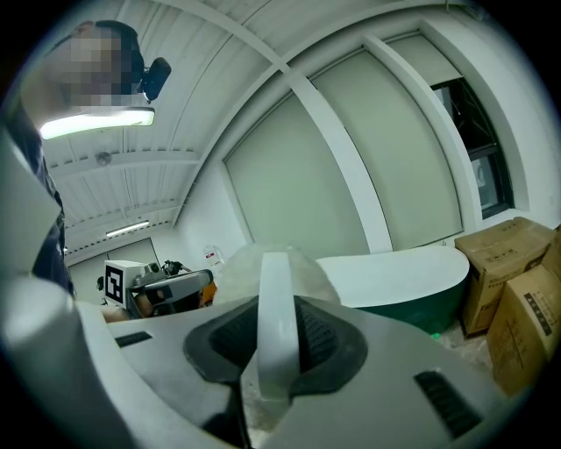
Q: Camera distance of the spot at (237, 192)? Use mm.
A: The spot at (237, 192) sits about 1920 mm away.
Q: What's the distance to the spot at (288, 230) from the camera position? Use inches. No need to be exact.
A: That's 63 in.
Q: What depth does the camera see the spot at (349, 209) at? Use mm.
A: 1184 mm from the camera.
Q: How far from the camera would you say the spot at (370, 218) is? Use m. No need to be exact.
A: Around 0.98 m.
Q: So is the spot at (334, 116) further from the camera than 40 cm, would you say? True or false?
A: true
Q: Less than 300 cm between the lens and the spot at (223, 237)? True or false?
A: true
